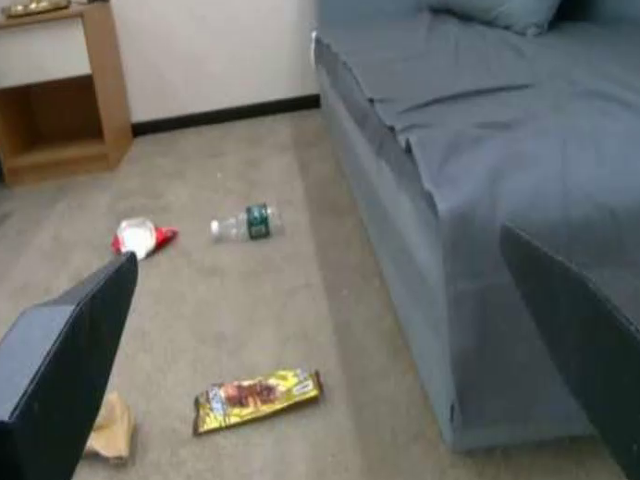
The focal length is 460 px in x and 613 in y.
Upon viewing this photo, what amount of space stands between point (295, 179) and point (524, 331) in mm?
991

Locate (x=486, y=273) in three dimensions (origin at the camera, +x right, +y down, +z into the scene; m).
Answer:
(0.166, 0.024, 0.477)

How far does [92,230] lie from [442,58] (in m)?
0.992

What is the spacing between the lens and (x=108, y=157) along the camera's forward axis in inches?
63.27

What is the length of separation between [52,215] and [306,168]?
0.814m

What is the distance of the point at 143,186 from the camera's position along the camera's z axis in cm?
148.0

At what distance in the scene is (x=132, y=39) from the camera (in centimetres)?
177.7

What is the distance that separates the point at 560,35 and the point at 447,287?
32.05 inches

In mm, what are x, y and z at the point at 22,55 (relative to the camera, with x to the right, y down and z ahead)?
(-1005, -465, 1434)

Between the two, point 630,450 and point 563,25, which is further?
point 563,25

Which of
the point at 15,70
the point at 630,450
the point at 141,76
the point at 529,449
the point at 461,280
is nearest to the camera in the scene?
the point at 630,450

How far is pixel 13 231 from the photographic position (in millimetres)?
1299

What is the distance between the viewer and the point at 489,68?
0.885 metres

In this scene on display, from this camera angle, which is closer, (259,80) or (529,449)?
(529,449)

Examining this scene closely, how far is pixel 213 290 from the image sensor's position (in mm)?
998

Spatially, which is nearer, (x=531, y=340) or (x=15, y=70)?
(x=531, y=340)

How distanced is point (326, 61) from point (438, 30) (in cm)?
31.3

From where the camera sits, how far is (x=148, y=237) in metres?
1.132

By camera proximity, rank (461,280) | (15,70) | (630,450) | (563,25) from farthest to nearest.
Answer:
(15,70), (563,25), (461,280), (630,450)

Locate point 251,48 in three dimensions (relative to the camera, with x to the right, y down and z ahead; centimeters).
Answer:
(-29.0, -60.1, 186.2)

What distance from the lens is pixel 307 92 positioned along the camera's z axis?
1960 mm

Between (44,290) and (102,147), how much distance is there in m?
0.674

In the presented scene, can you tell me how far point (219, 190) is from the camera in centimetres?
141.8
